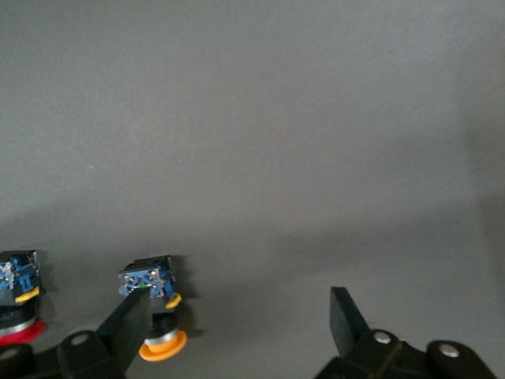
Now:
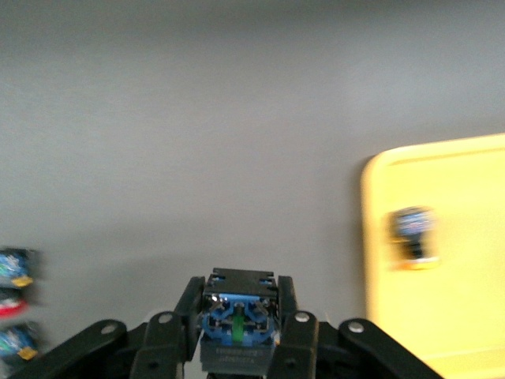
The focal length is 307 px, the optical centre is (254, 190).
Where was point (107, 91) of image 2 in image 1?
out of view
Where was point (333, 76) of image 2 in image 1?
out of view
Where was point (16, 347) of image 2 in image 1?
out of view
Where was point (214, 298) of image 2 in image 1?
moved
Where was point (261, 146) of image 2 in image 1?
[360, 18]
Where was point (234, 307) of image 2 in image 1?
moved
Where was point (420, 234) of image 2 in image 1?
out of view
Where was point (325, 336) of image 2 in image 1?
on the gripper
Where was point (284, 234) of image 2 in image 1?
[420, 165]
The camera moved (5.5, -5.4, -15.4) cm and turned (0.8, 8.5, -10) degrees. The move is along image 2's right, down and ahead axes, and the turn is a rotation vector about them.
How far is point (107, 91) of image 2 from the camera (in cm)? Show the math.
In image 1: out of view, so can't triangulate
Depth ≈ 36.4 cm
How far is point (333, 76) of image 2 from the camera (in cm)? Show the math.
In image 1: out of view, so can't triangulate
Depth ≈ 37.3 cm
